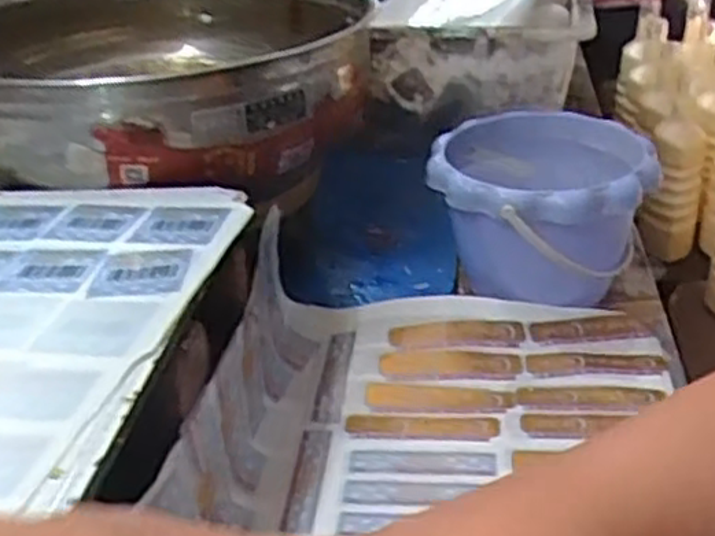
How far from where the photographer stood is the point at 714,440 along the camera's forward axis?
28.0 cm

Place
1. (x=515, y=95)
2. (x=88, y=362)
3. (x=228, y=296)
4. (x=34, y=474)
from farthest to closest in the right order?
1. (x=515, y=95)
2. (x=228, y=296)
3. (x=88, y=362)
4. (x=34, y=474)

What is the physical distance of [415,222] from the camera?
766mm

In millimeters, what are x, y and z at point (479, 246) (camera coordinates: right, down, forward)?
(85, -15, 629)

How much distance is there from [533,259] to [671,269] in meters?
0.748

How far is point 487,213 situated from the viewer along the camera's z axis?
1.958 feet

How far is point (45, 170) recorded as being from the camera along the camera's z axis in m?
0.563

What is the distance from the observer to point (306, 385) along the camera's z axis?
0.595 m

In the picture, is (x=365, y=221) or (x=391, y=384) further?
(x=365, y=221)

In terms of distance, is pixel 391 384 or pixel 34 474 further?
pixel 391 384

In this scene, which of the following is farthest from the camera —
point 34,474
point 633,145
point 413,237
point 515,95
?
point 515,95

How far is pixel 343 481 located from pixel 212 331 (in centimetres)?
12.0

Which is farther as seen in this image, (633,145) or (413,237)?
(413,237)

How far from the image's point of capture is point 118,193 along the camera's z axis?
557 mm

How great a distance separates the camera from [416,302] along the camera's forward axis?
0.638 metres

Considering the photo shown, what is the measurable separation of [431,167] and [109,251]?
23.6 cm

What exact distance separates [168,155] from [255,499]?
0.686 feet

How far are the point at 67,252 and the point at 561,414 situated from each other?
0.302 m

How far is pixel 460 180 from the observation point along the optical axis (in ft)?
1.936

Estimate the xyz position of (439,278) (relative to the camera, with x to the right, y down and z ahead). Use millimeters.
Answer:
(64, 8, 703)

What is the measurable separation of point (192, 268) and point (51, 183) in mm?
156

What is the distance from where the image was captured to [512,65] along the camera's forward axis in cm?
84.7

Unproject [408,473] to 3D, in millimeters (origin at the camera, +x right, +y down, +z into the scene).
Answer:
(29, 117, 520)
